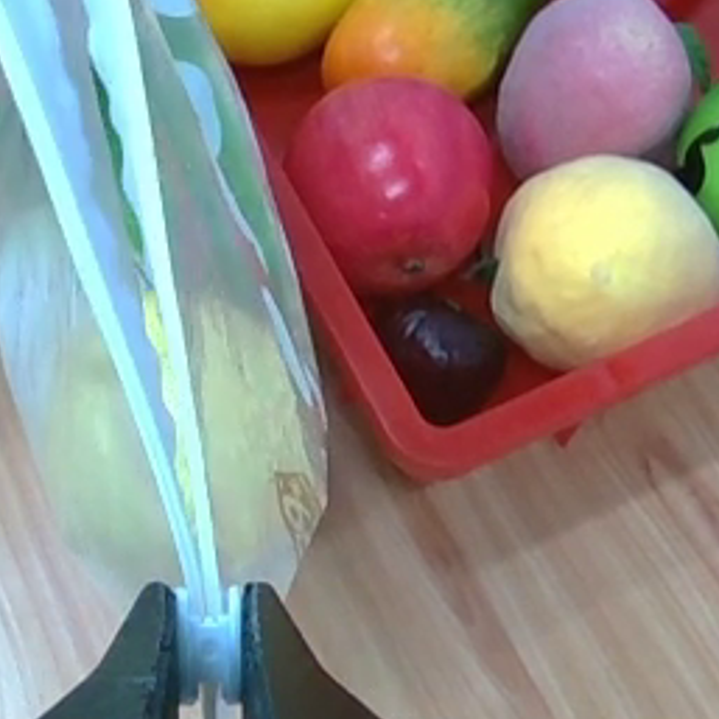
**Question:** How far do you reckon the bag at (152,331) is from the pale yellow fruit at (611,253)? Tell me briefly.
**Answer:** Roughly 10.5 inches in a straight line.

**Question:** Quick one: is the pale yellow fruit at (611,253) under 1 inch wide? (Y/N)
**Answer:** N.

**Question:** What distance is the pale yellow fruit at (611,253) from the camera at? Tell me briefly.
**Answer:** About 14.3 inches.

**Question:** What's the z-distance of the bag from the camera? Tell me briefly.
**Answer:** Maybe 5.6 inches.

